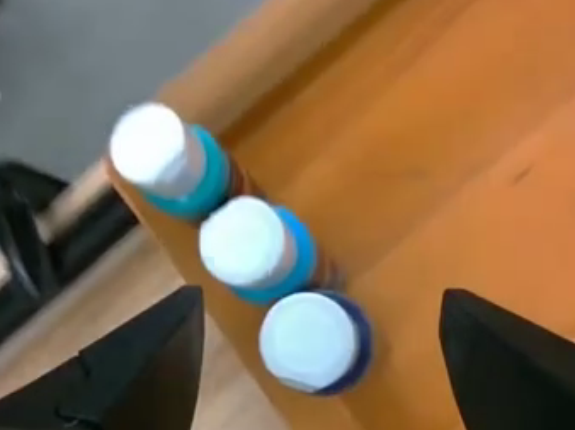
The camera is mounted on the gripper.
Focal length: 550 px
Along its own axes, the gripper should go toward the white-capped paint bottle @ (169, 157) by 0.043 m left and 0.017 m up.
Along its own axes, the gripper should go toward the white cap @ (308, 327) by 0.000 m left and 0.021 m down.
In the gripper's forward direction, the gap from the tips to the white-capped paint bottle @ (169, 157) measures 0.076 m.
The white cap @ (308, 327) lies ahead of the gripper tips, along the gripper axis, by 0.036 m.
